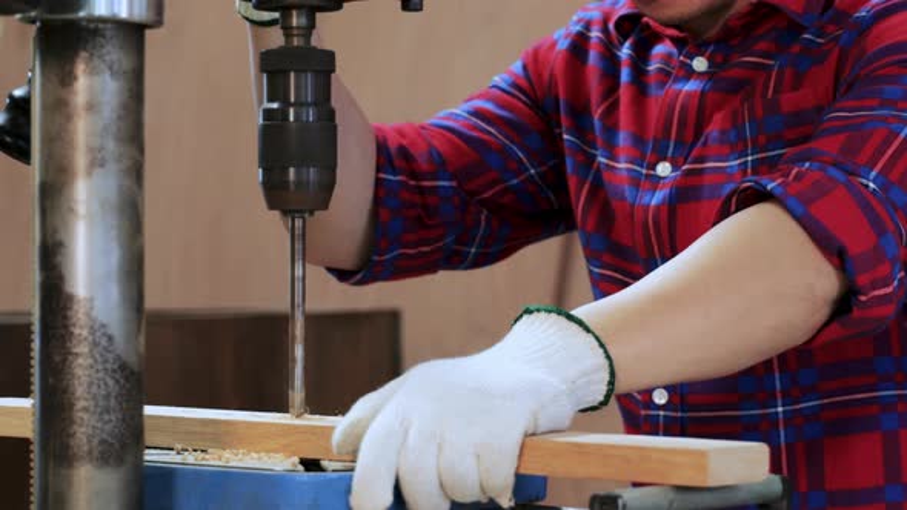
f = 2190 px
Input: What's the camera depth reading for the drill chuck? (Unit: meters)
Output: 1.42 m
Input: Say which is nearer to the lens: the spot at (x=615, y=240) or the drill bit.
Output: the drill bit
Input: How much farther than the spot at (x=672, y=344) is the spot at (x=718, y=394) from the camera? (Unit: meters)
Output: 0.32 m
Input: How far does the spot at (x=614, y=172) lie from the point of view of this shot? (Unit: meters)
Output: 1.95 m
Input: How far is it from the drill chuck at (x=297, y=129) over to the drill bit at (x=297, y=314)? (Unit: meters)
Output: 0.13 m
